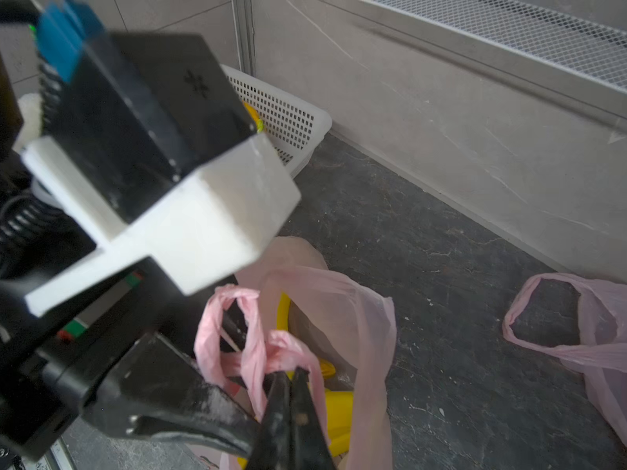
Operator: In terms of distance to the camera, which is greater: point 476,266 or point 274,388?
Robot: point 476,266
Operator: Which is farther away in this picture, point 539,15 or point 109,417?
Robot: point 539,15
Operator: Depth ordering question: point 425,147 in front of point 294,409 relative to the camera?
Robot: no
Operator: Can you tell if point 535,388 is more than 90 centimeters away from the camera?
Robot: no
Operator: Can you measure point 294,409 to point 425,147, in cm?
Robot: 59.3 centimeters
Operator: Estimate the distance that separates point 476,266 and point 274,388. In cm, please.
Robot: 52.2 centimeters
